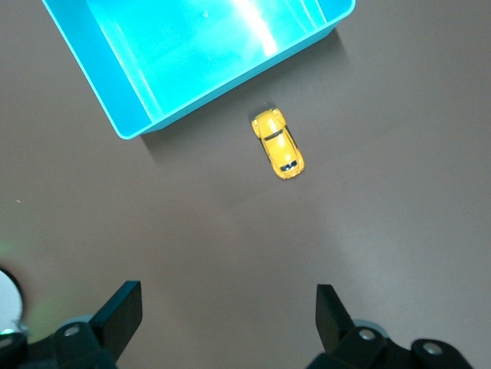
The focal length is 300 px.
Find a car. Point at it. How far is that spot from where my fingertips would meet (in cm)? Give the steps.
Where the fingertips would meet: at (229, 300), depth ≈ 16.4 cm
Car: at (278, 144), depth ≈ 42.5 cm
Forward = object depth - fingertip depth = 42.5 - 16.4 = 26.1 cm
Right of the fingertips ≈ 5.3 cm
Down from the fingertips ≈ -12.4 cm
Distance = sqrt(forward^2 + right^2 + down^2) = sqrt(26.1^2 + 5.3^2 + (-12.4)^2) = 29.4 cm
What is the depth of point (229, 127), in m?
0.462
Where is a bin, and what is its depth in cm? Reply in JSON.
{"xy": [199, 54], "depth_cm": 44.3}
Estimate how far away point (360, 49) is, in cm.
42.0
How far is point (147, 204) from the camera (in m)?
0.501
